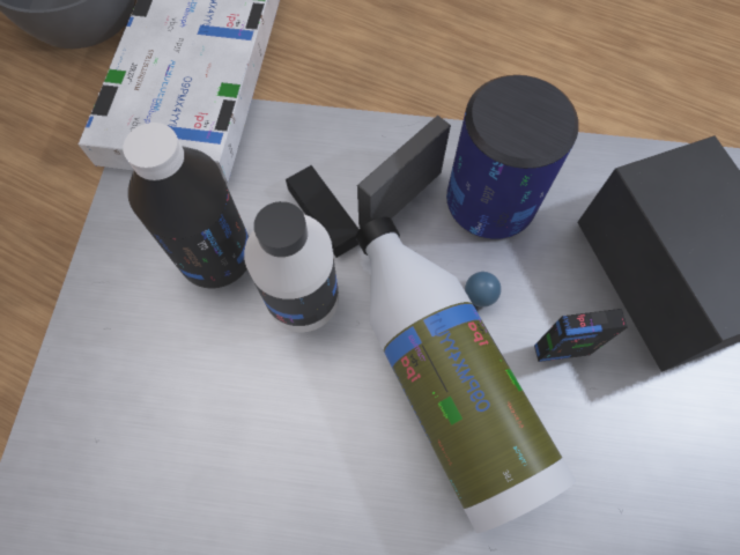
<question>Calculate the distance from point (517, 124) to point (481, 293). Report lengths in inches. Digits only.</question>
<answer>4.7</answer>
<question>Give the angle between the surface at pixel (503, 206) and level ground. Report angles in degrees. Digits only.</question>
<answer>90</answer>
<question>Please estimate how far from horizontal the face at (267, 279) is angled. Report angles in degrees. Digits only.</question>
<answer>59</answer>
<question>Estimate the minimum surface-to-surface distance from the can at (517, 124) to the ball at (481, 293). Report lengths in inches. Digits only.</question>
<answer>1.3</answer>
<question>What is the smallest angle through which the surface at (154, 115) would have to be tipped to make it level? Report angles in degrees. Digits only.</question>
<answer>0</answer>
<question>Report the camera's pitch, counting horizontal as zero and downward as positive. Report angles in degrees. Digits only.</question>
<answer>68</answer>
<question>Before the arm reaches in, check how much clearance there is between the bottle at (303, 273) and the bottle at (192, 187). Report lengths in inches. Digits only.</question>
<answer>0.9</answer>
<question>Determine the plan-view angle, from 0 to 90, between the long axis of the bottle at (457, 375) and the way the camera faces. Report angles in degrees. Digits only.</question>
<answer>26</answer>
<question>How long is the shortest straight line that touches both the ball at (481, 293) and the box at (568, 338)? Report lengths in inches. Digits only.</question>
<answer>1.6</answer>
